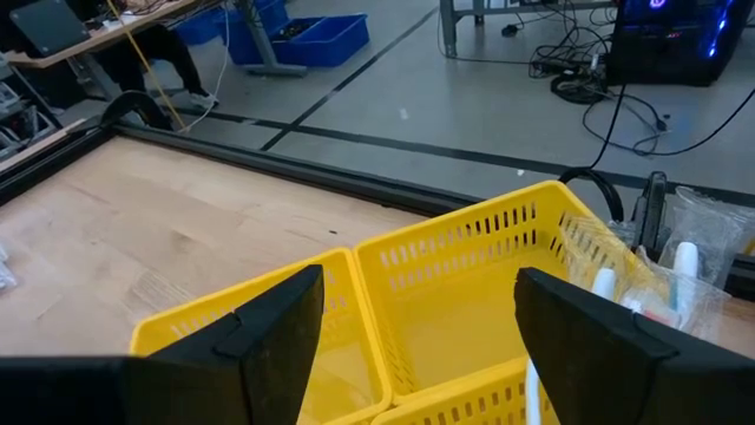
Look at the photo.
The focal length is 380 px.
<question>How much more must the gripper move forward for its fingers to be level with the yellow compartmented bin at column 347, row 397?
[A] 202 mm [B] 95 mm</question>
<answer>B</answer>
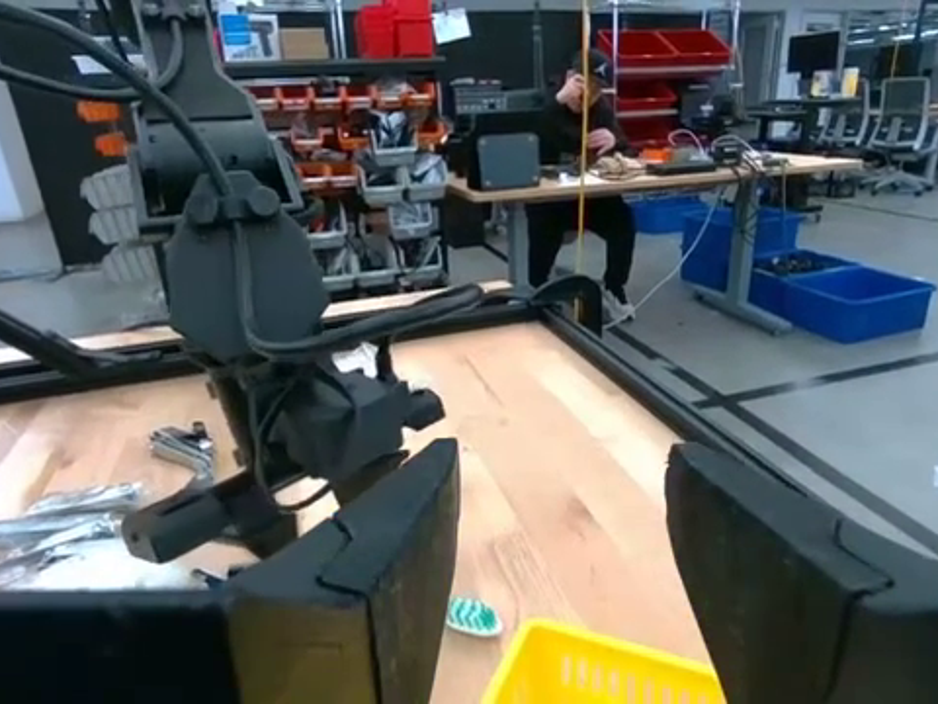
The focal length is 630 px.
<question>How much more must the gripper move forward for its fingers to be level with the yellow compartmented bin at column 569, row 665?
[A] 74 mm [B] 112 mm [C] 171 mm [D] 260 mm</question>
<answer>B</answer>
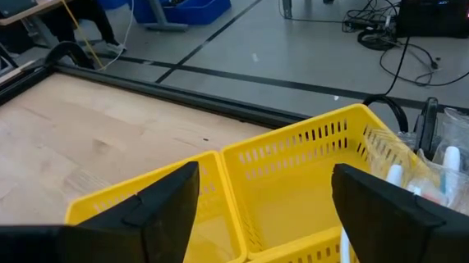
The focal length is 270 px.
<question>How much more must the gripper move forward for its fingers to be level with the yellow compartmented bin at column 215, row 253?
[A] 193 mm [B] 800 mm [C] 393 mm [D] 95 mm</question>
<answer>D</answer>
